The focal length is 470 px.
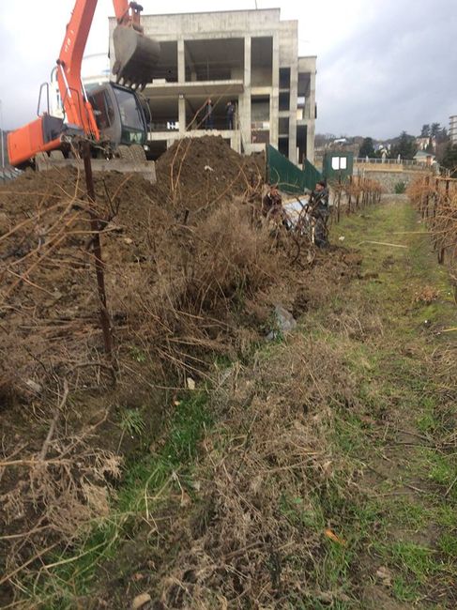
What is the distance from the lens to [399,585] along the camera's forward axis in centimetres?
235

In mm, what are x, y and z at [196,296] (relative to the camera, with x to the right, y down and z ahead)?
(-340, -95, 5008)

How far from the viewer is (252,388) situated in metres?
3.95

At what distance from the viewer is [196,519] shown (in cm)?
265

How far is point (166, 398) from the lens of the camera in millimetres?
4078

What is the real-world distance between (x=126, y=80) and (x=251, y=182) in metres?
4.50

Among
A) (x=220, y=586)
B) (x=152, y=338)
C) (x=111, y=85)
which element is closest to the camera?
(x=220, y=586)

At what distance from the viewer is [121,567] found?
242 centimetres

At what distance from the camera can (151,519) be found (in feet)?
8.86

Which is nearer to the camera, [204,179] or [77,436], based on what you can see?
[77,436]

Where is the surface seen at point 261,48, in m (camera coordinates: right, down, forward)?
(2.72, -21.27, 39.00)

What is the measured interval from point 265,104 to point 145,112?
31.7 meters

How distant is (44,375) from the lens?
355 centimetres

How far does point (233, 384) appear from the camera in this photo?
4.03 metres

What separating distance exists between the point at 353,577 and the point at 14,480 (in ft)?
6.39

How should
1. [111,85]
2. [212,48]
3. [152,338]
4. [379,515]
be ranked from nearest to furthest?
1. [379,515]
2. [152,338]
3. [111,85]
4. [212,48]

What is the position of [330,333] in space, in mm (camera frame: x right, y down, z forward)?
(1180, 330, 5430)

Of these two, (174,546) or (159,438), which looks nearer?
(174,546)

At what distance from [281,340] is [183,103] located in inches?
1373

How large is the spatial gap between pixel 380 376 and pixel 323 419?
3.75 ft

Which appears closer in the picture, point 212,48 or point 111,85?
point 111,85

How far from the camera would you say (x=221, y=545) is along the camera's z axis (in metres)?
2.40

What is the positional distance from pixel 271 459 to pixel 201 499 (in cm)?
59
